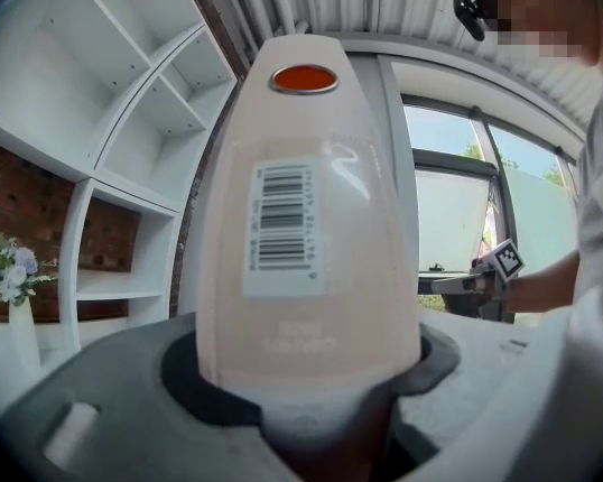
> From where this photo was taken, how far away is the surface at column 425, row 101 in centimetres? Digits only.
94.9
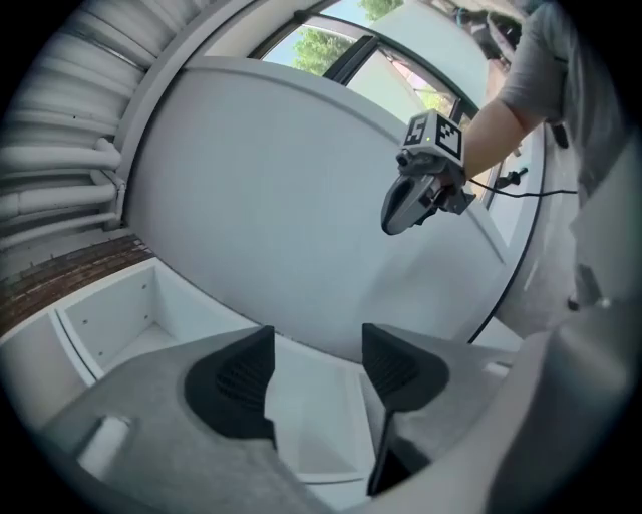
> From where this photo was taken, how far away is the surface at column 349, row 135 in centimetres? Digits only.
51.4
